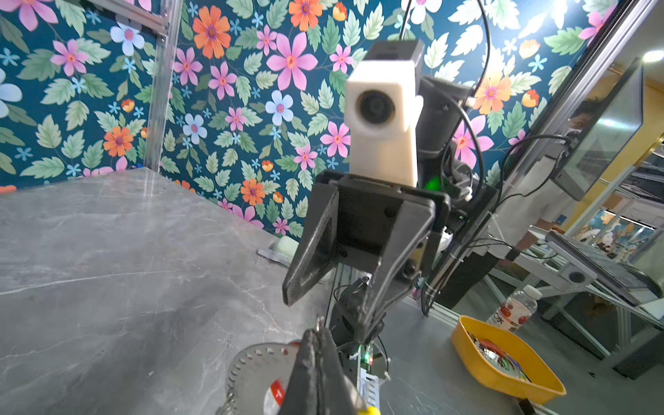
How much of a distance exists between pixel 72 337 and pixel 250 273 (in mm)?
300

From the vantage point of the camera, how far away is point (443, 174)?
0.790 feet

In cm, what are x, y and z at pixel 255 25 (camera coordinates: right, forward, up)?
(-16.9, 62.7, 46.7)

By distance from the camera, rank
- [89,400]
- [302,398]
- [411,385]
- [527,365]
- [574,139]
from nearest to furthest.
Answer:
[302,398]
[89,400]
[574,139]
[411,385]
[527,365]

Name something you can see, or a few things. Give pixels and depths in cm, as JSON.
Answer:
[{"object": "bottle", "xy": [514, 309], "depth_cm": 69.0}, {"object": "yellow tray", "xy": [503, 362], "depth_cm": 63.7}]

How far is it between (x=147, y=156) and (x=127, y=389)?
70.1 centimetres

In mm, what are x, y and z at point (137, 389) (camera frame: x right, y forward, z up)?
(-242, 309, -225)

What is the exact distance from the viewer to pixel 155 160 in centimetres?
80.1

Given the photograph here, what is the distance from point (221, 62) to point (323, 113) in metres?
0.331

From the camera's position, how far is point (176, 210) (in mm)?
644

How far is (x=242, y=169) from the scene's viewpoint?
30.26 inches

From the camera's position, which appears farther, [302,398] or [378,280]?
[378,280]

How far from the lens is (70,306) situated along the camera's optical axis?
14.00 inches

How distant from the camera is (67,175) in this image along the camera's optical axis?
591 millimetres

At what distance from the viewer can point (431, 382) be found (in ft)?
1.677

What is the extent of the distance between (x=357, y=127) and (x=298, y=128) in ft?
1.939

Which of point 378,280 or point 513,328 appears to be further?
point 513,328

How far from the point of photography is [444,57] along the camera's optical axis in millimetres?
560
